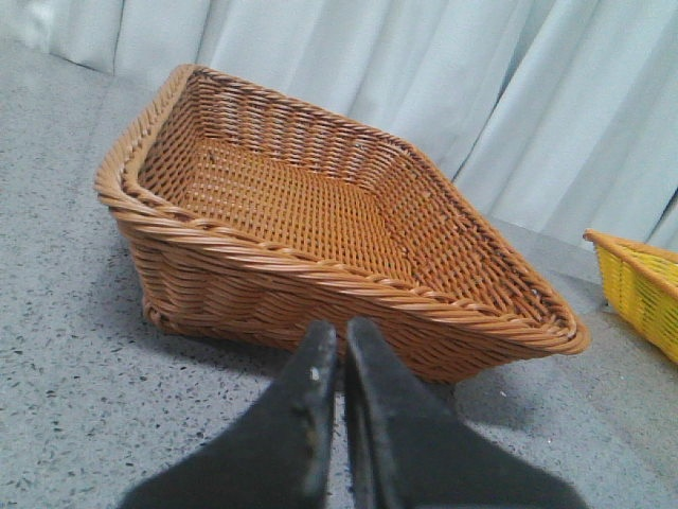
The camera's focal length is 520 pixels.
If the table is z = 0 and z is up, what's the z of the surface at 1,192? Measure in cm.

0.0 centimetres

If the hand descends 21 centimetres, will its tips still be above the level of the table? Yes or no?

no

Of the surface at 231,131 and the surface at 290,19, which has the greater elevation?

the surface at 290,19

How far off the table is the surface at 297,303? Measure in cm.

4.2 centimetres

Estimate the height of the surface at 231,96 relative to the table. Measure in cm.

5.1 centimetres

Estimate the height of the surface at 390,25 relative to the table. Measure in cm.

16.5 centimetres

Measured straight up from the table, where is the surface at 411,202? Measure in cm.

3.9 centimetres

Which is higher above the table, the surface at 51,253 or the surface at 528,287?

the surface at 528,287

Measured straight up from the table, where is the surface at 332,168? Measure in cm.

2.3 centimetres

